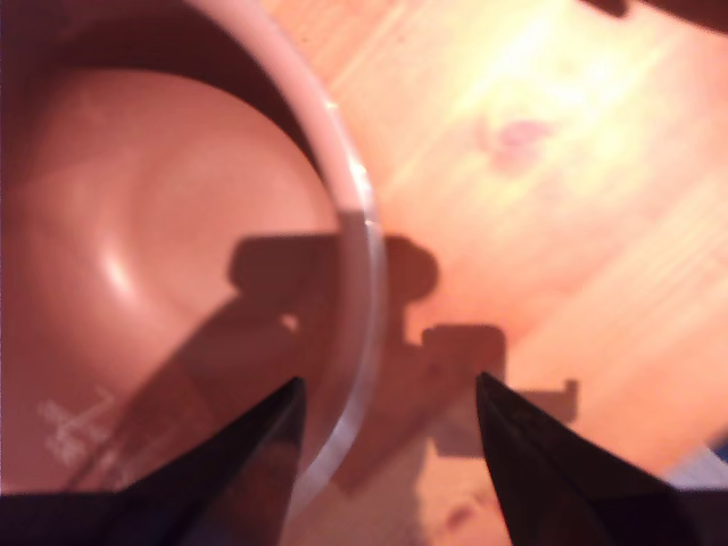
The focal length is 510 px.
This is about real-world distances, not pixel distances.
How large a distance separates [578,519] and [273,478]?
5.9 centimetres

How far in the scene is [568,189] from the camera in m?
0.220

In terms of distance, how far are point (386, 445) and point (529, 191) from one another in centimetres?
13.9

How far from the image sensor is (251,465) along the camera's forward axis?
94 millimetres

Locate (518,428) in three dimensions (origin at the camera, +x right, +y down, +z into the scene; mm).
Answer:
(29, 31, 101)

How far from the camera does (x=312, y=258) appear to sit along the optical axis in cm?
24.3

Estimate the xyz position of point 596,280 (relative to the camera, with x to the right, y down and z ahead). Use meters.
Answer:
(0.099, 0.004, 0.224)

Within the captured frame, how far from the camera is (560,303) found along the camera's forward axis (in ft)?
0.749

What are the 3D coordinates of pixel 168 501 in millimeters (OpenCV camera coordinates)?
(-28, 32, 73)

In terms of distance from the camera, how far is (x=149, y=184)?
249 mm

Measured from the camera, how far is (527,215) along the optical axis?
22.5 centimetres

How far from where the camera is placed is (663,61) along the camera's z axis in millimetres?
206

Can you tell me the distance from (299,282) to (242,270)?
2.9 cm

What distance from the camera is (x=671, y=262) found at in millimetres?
217

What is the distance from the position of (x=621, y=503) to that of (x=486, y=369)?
173 mm

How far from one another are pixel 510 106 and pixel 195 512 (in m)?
0.198

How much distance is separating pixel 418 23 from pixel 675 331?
0.171 metres

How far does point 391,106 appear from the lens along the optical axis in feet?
0.750
